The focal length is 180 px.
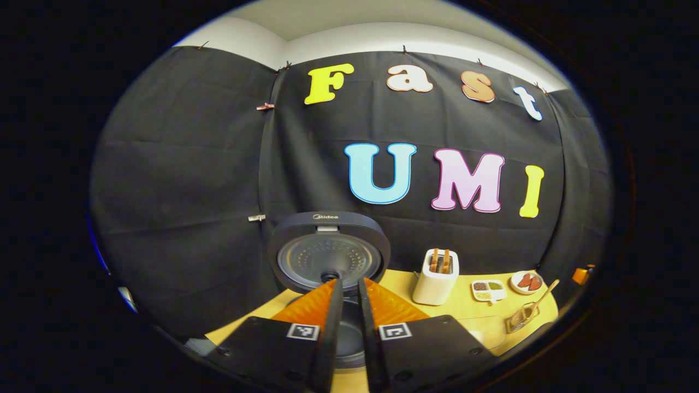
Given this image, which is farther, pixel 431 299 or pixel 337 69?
pixel 337 69

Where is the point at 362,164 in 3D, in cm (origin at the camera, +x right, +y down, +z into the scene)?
(4.7, -18.0, 77.2)

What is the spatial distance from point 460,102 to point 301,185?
913 millimetres

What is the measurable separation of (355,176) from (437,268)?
0.553m

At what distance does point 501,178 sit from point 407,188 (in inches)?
16.97

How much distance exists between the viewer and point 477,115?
536mm

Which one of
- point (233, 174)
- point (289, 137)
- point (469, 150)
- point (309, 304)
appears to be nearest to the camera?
point (309, 304)

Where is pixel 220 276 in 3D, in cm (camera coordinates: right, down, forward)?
(-67.1, 44.4, 61.4)

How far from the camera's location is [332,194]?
0.830 m

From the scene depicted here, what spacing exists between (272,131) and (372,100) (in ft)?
1.973

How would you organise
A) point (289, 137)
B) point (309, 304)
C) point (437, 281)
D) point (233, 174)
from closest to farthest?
point (309, 304), point (437, 281), point (233, 174), point (289, 137)

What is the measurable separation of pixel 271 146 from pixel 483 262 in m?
1.294

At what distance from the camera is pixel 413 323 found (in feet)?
0.210

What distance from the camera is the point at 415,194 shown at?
69.9cm

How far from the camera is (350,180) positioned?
31.25 inches

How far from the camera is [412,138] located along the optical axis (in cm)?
68.3

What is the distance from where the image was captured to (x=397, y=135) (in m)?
0.704

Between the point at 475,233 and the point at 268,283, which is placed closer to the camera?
the point at 475,233

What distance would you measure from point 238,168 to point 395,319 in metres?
0.955

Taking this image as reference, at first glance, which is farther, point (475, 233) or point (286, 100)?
point (286, 100)

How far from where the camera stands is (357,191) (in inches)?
31.07

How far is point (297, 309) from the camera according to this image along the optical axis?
0.298 ft

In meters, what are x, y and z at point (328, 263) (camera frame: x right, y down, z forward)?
(-0.047, 0.142, 0.319)
